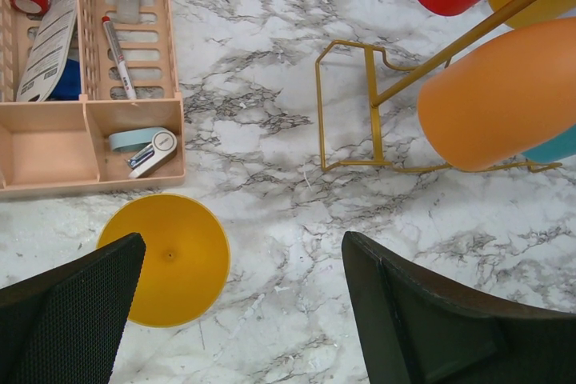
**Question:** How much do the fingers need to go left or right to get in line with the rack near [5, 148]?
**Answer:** 226 mm left.

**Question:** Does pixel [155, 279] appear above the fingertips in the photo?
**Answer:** No.

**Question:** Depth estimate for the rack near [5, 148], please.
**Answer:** About 316 mm.

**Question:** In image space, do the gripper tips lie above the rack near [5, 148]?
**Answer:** No.

